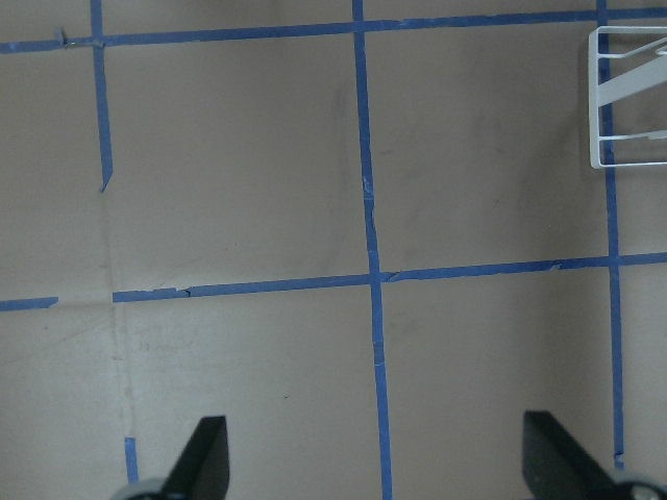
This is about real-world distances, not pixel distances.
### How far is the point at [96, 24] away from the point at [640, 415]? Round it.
26 inches

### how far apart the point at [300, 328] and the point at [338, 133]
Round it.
7 inches

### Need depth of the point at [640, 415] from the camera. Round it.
19 inches

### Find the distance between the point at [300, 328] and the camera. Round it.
18 inches

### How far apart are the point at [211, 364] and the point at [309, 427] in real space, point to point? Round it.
4 inches

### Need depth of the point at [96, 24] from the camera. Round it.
18 inches

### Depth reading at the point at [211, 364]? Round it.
18 inches

